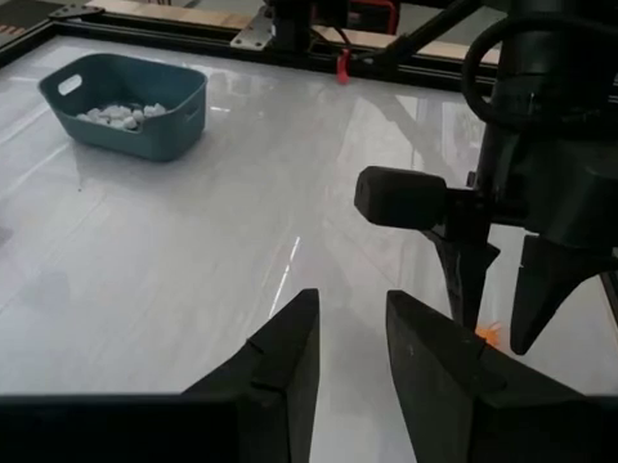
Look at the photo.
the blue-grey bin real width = 6.3 inches
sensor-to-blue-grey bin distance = 18.6 inches
